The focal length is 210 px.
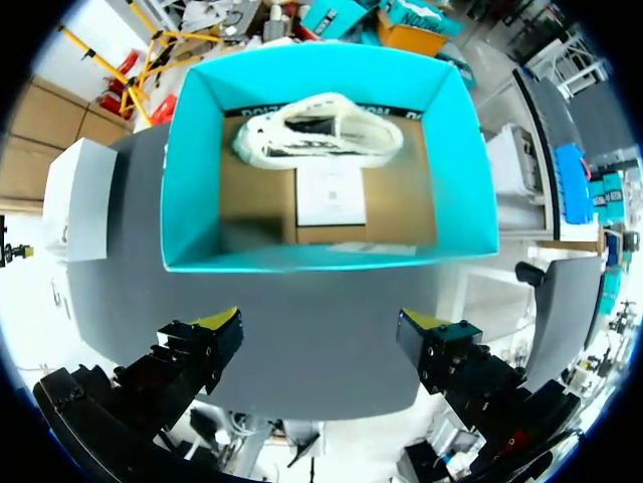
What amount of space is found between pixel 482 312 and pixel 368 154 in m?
0.42

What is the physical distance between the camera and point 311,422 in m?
0.35

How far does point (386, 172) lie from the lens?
34.6 cm

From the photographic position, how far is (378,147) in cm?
30.2

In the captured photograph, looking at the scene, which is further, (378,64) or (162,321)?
(162,321)

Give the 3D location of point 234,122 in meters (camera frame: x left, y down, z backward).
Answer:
(0.165, -0.221, -0.337)

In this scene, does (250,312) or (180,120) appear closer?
(180,120)

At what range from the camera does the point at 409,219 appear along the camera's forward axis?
346 mm

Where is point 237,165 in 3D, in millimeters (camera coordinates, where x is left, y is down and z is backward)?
(149, -130, -342)

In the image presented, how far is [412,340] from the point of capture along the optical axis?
0.09 metres

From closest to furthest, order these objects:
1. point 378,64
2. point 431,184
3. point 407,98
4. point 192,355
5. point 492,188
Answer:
1. point 192,355
2. point 492,188
3. point 378,64
4. point 407,98
5. point 431,184

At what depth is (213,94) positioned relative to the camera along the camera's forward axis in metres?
0.26

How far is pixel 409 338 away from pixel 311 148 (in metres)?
0.26

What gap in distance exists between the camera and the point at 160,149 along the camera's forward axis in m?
0.34

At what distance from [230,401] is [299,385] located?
0.606 ft

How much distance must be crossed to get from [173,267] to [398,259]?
249 mm

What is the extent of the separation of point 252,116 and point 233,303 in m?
0.35

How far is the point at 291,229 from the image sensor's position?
0.35m

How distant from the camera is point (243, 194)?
0.34 metres

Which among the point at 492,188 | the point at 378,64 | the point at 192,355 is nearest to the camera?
the point at 192,355

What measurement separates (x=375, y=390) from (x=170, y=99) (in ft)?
6.25

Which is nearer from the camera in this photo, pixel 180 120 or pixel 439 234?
pixel 180 120

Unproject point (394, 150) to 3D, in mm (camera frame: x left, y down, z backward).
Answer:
(-114, -139, -301)
